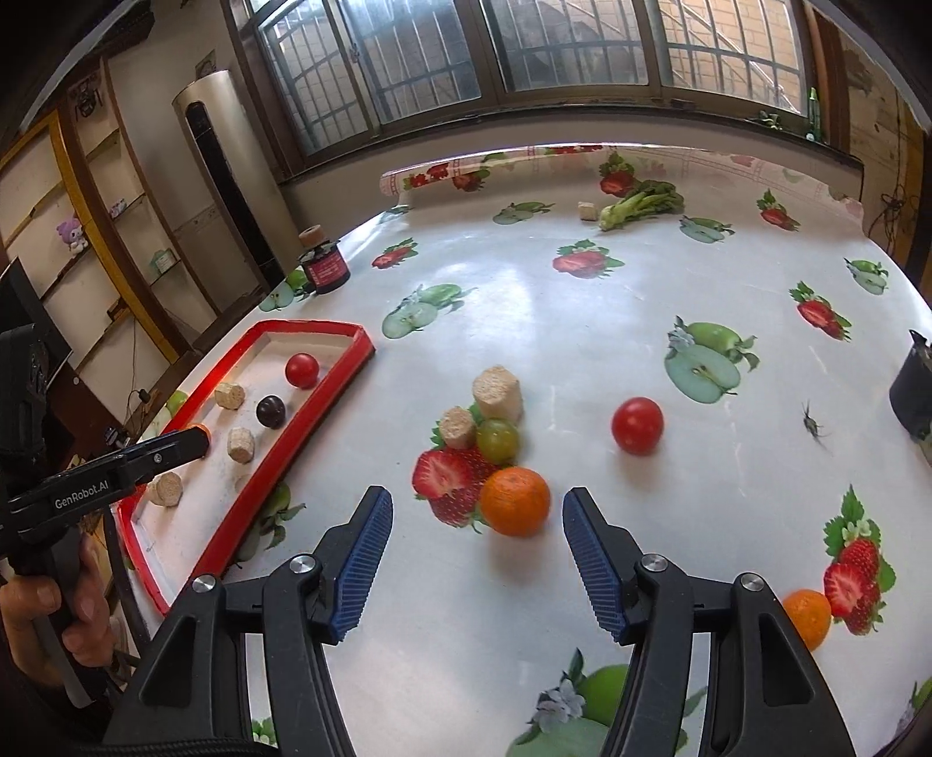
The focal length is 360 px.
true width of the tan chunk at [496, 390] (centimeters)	2.8
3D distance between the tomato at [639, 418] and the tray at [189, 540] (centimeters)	35.5
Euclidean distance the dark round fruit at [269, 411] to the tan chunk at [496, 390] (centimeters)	19.8
